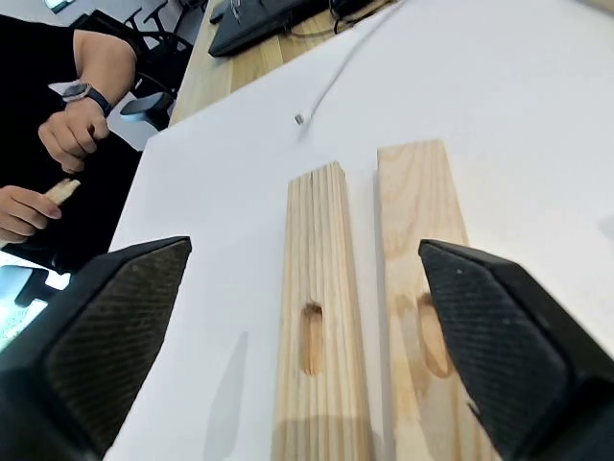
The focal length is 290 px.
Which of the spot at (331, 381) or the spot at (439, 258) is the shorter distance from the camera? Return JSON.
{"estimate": "spot at (439, 258)"}
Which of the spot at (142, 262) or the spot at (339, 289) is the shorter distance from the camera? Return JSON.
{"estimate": "spot at (142, 262)"}
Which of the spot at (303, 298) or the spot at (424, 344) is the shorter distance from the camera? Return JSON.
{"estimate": "spot at (424, 344)"}
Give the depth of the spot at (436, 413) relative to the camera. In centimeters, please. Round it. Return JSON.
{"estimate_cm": 10}
